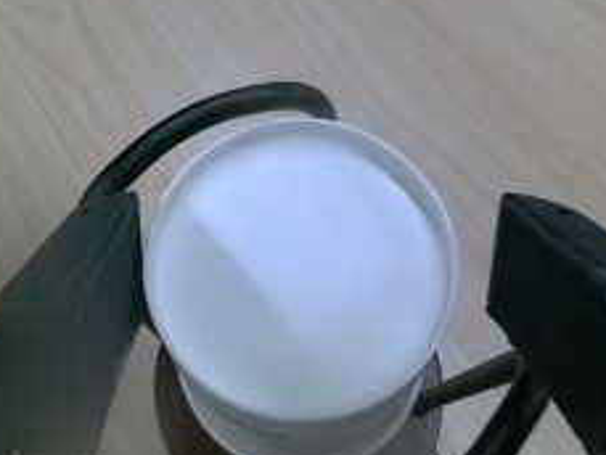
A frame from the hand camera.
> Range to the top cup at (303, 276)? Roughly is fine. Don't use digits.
four inches
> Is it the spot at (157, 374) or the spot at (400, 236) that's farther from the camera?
the spot at (157, 374)
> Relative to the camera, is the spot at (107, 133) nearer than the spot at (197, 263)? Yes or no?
no
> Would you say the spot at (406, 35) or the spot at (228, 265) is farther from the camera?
the spot at (406, 35)
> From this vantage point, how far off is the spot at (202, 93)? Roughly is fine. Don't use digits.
eleven inches
